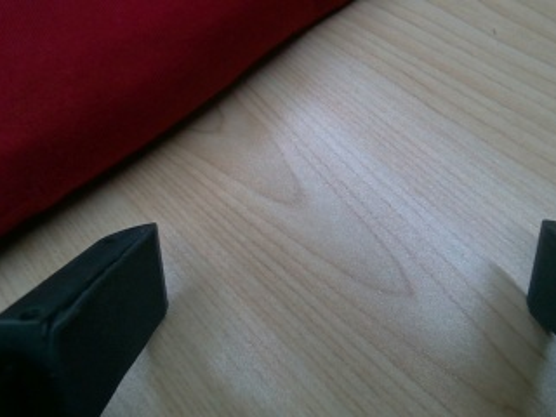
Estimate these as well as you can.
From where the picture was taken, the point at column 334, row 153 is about 4.7 in away.
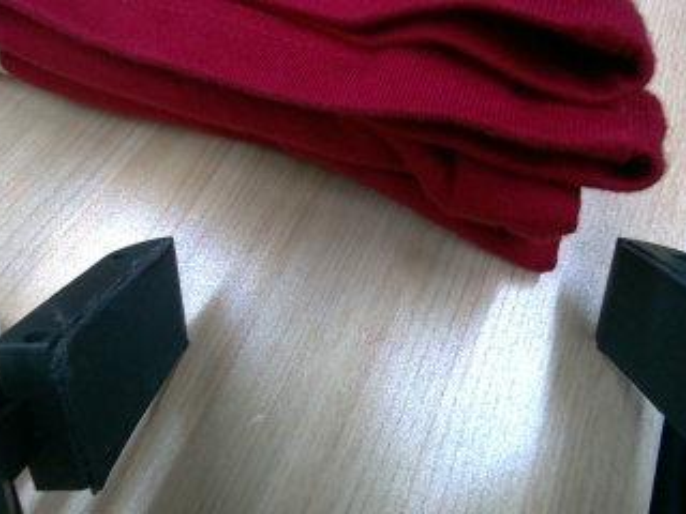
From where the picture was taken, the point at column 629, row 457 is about 3.6 in away.
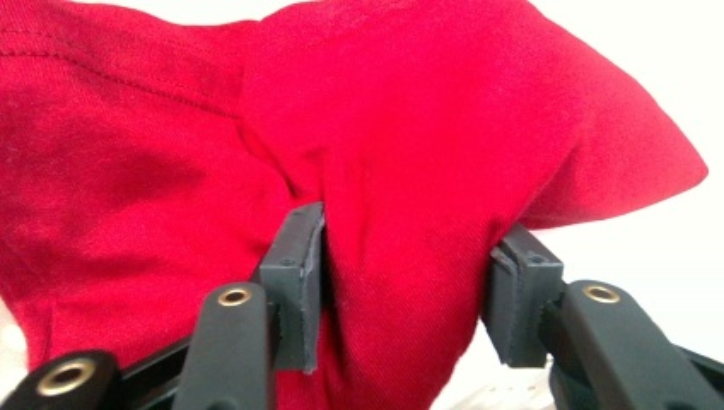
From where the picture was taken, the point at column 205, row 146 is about 4.0 in away.
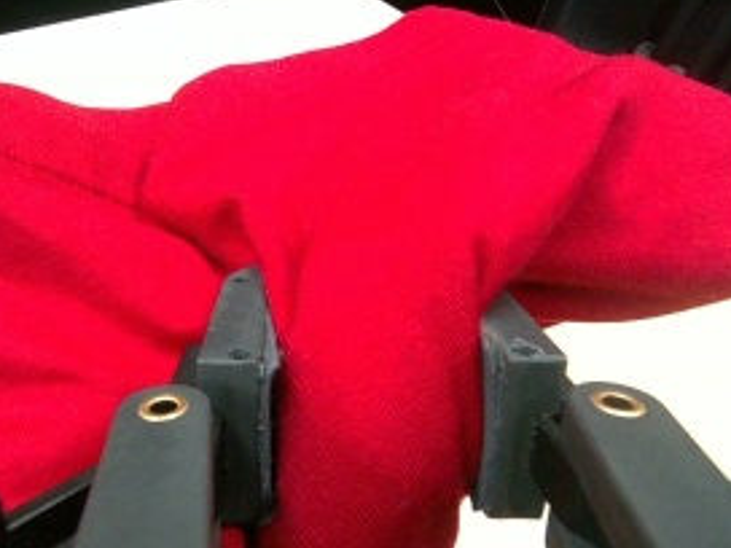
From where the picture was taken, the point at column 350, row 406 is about 3.1 in away.
